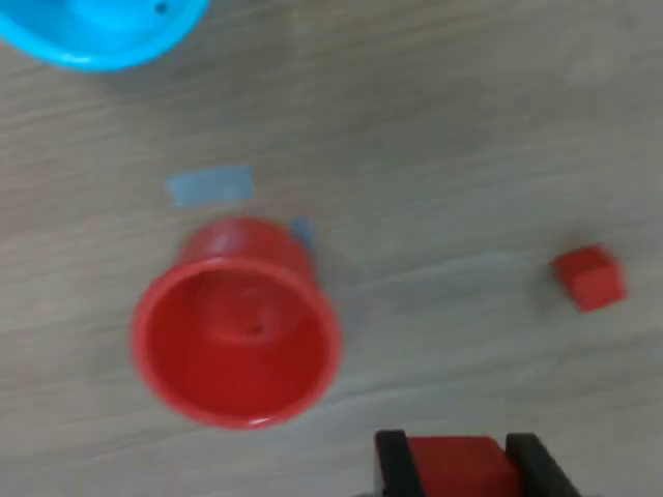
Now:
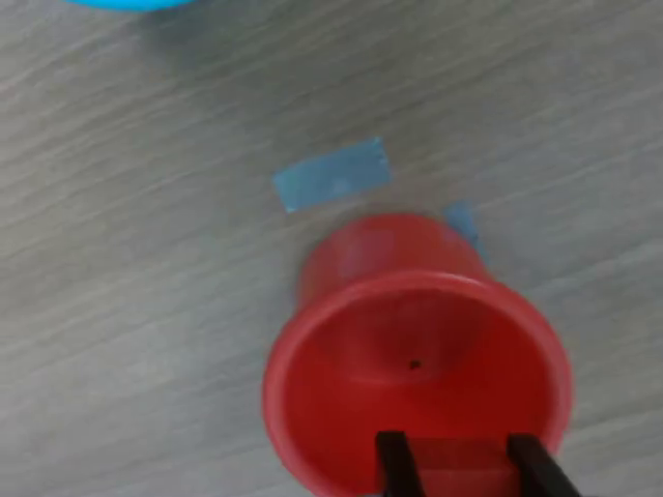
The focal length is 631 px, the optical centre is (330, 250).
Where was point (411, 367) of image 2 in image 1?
[254, 332]
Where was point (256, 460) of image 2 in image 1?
[128, 390]
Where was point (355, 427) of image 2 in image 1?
[203, 368]
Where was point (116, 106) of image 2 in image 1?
[54, 110]
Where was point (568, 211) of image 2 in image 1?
[376, 236]
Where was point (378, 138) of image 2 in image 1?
[248, 164]
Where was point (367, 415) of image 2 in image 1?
[213, 361]
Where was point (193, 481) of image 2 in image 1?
[75, 402]
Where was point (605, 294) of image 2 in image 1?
[397, 297]
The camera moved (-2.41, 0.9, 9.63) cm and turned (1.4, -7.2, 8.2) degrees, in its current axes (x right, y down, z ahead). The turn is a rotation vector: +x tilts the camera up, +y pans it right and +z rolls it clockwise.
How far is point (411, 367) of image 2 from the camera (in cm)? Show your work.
Match in image 1: (254, 332)
Lens distortion: small
Without the rotation = (254, 332) rotated by (-1.4, 7.2, -8.2) degrees = (347, 351)
Shift in x = 347 - 411 = -64 px
Pixels from centre = 347 - 330 = 17 px
Depth = (focal length × move right - pixels from centre × move ahead) / shift = (631 × (-2.41) - 17 × 9.63) / (-64) = (-1520.71 - 163.71) / (-64) = -1684.42 / (-64) = 26.3 cm
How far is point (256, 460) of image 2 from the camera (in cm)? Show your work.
Match in image 1: (128, 390)
Lens distortion: small
Without the rotation = (128, 390) rotated by (-1.4, 7.2, -8.2) degrees = (234, 423)
Shift in y = 423 - 460 = -37 px
Pixels from centre = 423 - 250 = 173 px
Depth = (focal length × move down - pixels from centre × move ahead) / shift = (631 × 0.9 - 173 × 9.63) / (-37) = (567.9 - 1665.99) / (-37) = -1098.09 / (-37) = 29.7 cm
